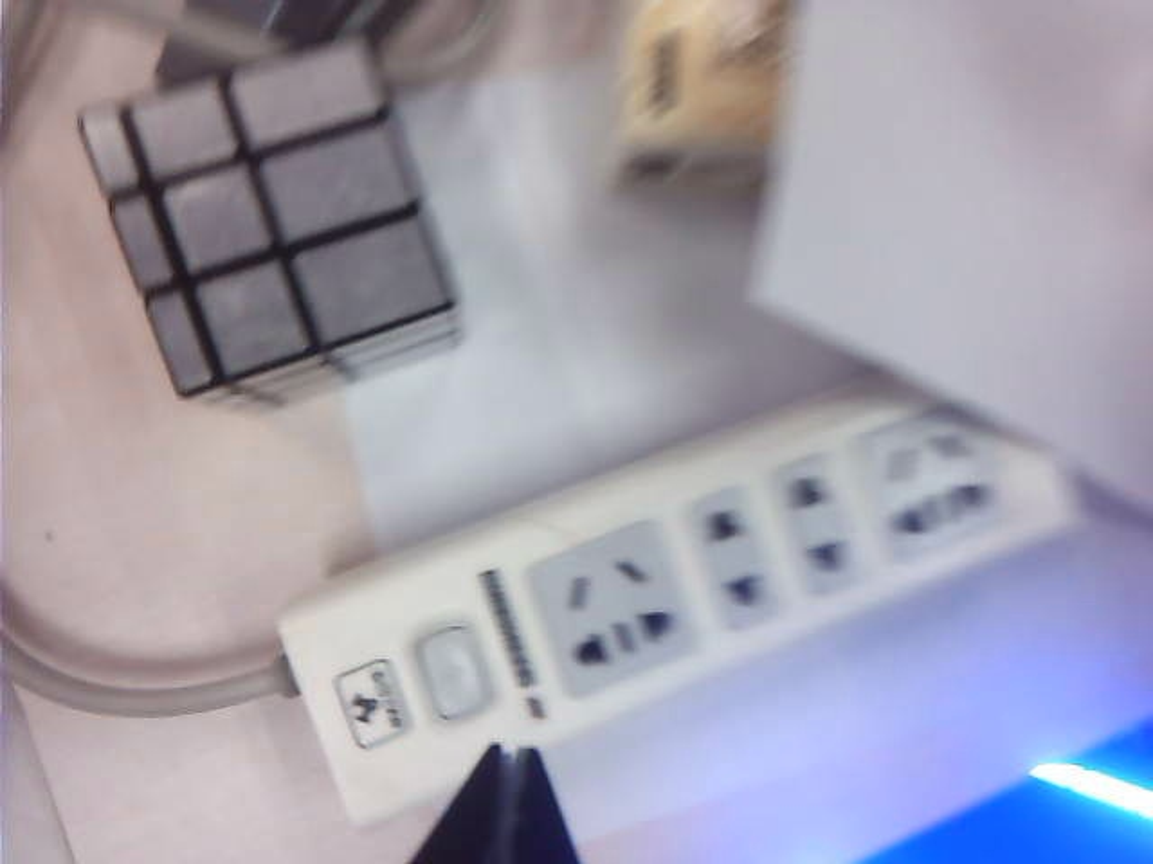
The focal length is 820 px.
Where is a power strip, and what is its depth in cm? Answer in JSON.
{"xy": [586, 603], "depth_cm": 19.6}
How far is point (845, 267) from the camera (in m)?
0.17
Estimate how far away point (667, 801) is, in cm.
23.5
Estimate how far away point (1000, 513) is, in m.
0.21
